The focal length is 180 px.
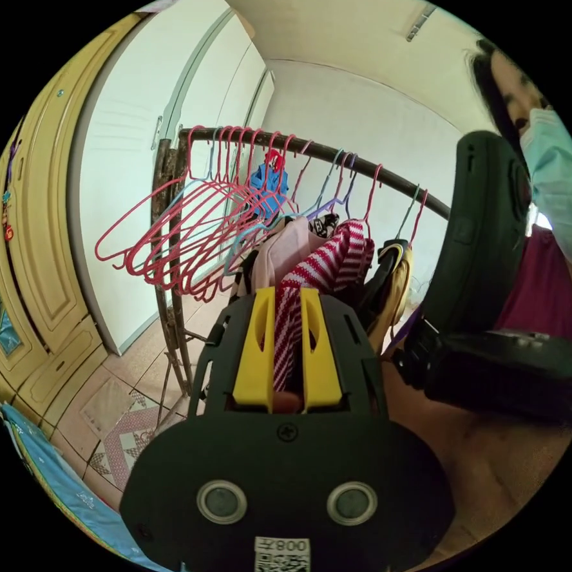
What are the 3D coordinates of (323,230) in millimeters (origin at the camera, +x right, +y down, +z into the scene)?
(114, -174, 540)

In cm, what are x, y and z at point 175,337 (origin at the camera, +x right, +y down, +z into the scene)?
(-64.3, 28.7, 90.8)

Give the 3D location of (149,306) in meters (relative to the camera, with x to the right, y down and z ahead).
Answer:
(-1.635, 0.225, 1.787)

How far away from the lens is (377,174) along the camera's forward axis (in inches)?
17.58

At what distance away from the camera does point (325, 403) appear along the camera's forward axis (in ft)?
0.20

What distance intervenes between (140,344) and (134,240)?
1149mm

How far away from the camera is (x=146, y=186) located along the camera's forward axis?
119.8 centimetres

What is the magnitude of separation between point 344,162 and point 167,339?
1.20m

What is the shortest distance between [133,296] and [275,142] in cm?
192.8

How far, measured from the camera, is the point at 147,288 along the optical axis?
1.66 m

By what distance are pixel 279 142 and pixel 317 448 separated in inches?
24.32

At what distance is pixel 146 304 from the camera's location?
1726 mm

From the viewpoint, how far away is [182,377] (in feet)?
3.89

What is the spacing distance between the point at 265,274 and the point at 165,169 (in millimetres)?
636

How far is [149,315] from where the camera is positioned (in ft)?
6.01

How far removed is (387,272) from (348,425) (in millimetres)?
391

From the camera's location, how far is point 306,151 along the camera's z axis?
448mm

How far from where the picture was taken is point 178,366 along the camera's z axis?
3.587 feet
